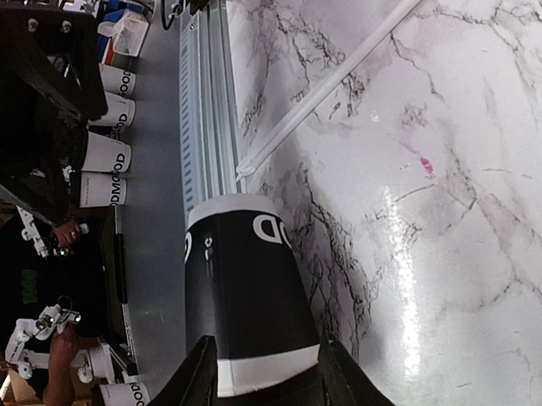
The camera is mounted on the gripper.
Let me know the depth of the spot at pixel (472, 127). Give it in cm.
The spot at pixel (472, 127) sits about 10.9cm away.
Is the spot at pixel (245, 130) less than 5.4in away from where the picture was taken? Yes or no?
no
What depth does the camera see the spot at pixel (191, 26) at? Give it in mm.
The camera is 366mm from the spot at pixel (191, 26).
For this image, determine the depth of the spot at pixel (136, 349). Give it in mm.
Looks like 533mm.
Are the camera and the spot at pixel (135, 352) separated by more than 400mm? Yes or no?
yes
